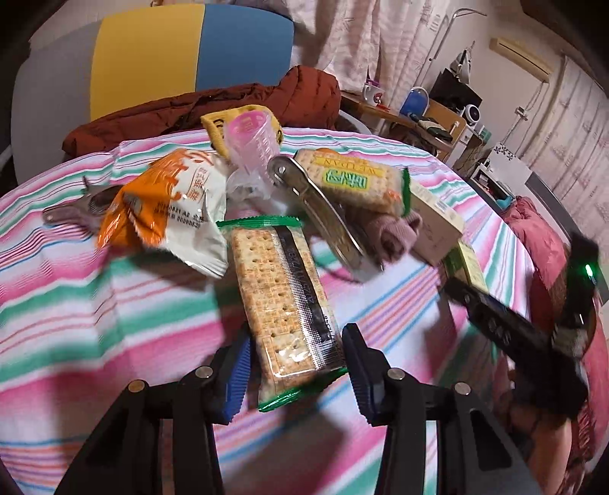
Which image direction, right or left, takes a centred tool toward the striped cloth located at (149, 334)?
left
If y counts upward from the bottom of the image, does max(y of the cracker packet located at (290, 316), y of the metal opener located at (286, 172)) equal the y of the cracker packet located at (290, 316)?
no
